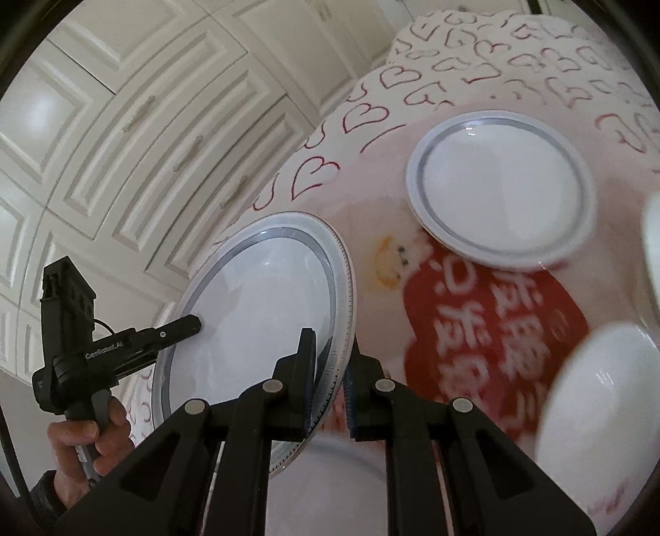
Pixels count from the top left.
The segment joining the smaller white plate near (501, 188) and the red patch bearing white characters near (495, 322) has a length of 13.5 centimetres.
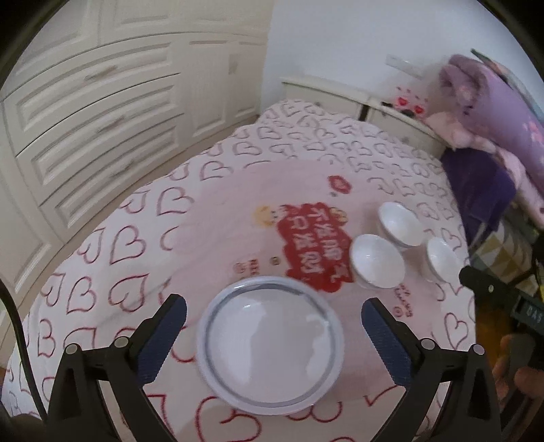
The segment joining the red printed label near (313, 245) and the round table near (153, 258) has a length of 32.0 centimetres.
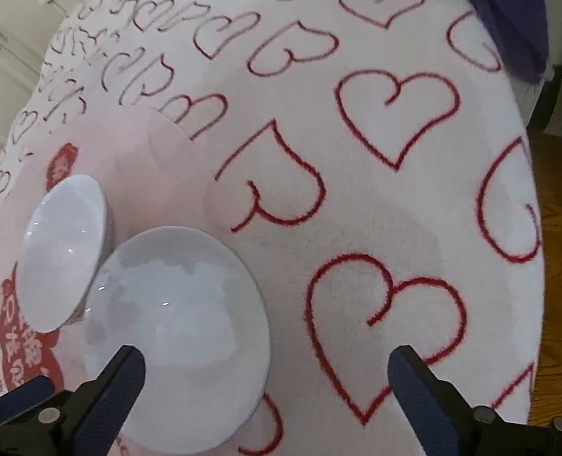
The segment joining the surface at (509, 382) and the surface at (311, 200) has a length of 16.4 centimetres.
